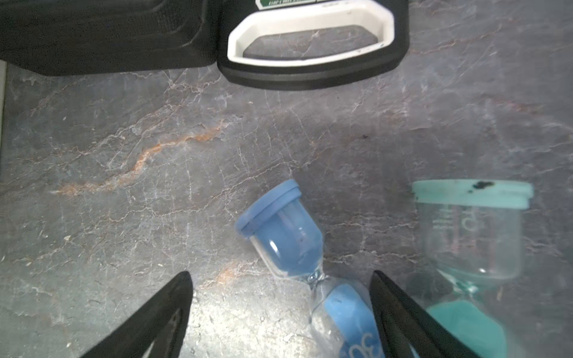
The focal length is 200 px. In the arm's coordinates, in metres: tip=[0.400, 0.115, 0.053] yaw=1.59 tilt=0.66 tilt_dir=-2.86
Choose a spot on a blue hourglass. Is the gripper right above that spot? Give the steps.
Blue hourglass: at (285, 235)
Spot straight below the gripper: (288, 277)
Gap right in the image ~ -0.001 m
Gap up in the image ~ 0.021 m
Image right, in the arm's axes = (cos(yaw), sin(yaw)) = (cos(1.59), sin(1.59)) = (-0.019, 1.000)
Image up, in the arm's axes = (-sin(yaw), cos(yaw)) = (-1.000, -0.019)
Move = gap right * image right + gap up * image up = -0.001 * (-0.019, 1.000) + 0.021 * (-1.000, -0.019) = (-0.021, -0.001) m
Goal = tip + move = (0.400, 0.115) + (-0.021, -0.001) = (0.379, 0.114) m
Length of the move = sqrt((-0.021)**2 + (-0.001)**2) = 0.021 m
Lined up (within 0.02 m)? 0.021 >= 0.02, so no
